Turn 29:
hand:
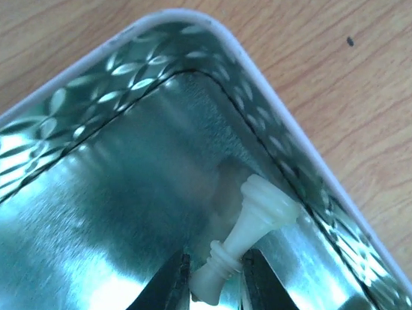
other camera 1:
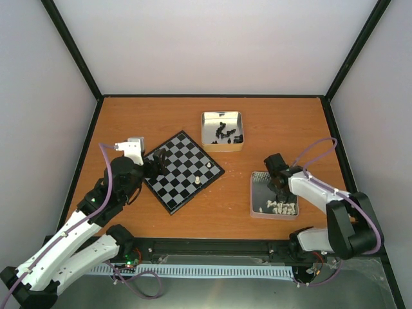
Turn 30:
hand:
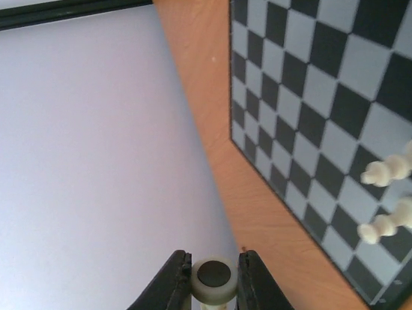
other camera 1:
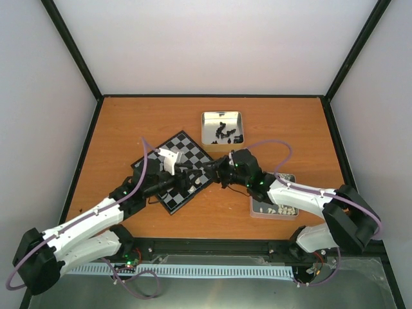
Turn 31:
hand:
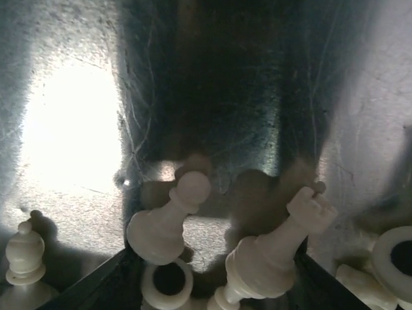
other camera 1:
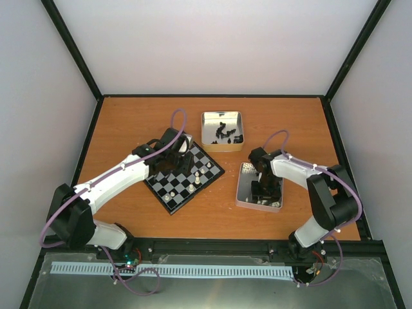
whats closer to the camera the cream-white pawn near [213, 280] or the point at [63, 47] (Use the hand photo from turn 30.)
the cream-white pawn near [213, 280]
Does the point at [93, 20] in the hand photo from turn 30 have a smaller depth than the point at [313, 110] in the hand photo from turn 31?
no
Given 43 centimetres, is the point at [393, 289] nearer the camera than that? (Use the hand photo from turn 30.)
yes
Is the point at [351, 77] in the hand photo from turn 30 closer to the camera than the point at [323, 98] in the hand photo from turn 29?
no
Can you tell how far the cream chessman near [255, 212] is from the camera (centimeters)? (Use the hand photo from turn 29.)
8.6 centimetres
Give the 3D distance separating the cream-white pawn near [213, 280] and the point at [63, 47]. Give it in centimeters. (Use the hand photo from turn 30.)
73.6 centimetres
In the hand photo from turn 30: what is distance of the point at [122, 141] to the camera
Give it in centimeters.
66.7 centimetres
